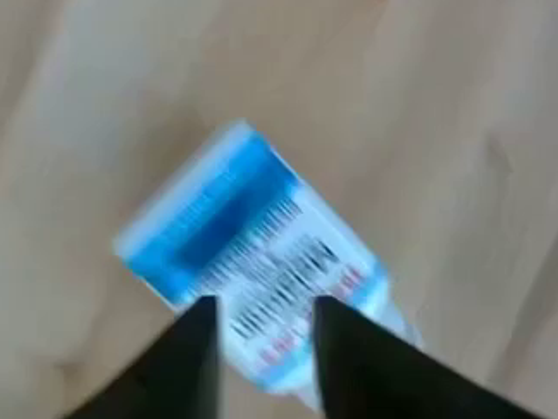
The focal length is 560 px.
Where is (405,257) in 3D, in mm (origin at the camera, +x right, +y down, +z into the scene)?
(41, 16, 190)

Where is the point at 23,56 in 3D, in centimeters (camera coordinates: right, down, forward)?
(-7.6, -4.5, 16.2)

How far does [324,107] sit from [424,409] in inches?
4.97

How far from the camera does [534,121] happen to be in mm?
194

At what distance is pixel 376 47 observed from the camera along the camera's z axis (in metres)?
0.181

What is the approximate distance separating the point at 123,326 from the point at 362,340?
0.360 feet

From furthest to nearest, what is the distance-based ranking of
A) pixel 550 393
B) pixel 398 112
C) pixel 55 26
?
pixel 550 393
pixel 398 112
pixel 55 26

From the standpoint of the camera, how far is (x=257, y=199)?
13.9 cm

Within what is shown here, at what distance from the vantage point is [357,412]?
0.274 ft

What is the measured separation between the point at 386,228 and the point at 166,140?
0.251 feet

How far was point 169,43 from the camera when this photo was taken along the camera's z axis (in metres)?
0.169

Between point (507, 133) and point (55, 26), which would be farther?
point (507, 133)

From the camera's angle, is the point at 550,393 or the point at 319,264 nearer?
the point at 319,264

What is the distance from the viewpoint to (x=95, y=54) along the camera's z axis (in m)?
0.166

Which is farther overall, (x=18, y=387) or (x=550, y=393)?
(x=550, y=393)

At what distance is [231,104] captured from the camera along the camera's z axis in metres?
0.175

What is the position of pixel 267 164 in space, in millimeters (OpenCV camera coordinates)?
(-3, -11, 141)

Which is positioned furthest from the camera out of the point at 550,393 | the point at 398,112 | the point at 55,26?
the point at 550,393

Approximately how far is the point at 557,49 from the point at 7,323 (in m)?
0.196

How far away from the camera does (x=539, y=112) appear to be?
19.4 centimetres

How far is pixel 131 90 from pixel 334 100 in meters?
0.063

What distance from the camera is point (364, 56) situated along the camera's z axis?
181mm

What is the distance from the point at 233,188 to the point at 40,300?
78 mm
